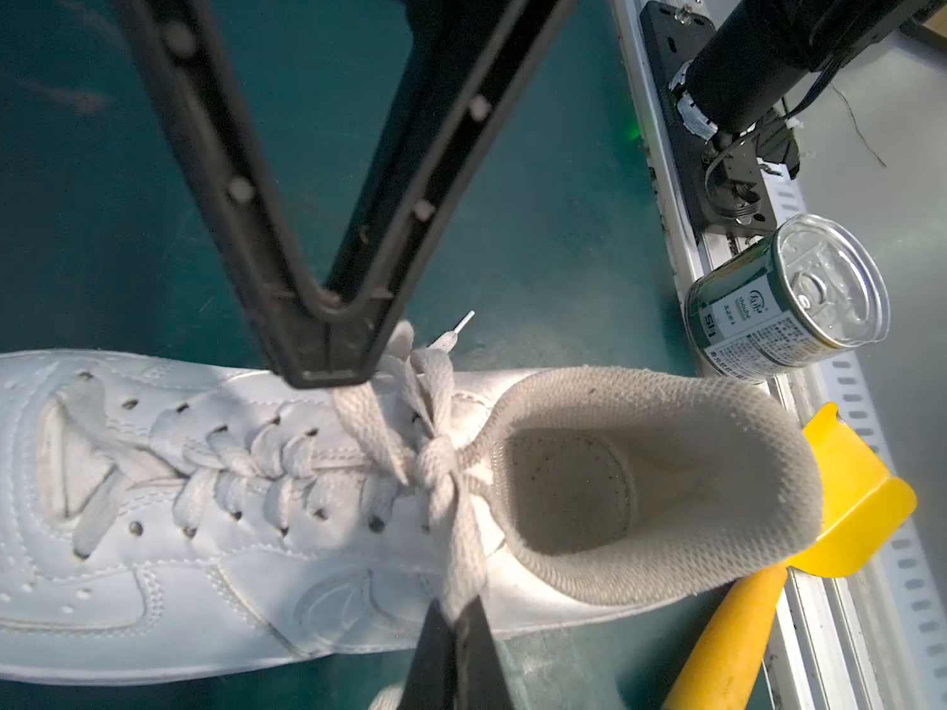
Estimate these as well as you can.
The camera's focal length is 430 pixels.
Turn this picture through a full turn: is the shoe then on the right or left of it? left
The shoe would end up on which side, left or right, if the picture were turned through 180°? right
